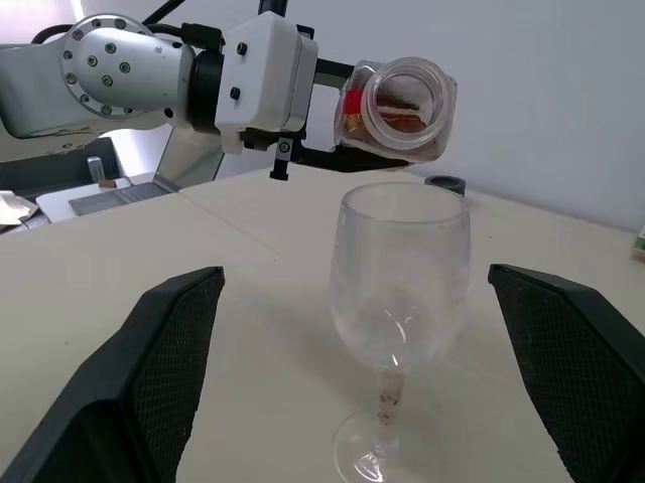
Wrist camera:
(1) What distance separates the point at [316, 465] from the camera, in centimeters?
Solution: 24.8
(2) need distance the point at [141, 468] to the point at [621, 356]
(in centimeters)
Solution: 7.6
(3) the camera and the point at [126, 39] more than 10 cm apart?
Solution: Yes
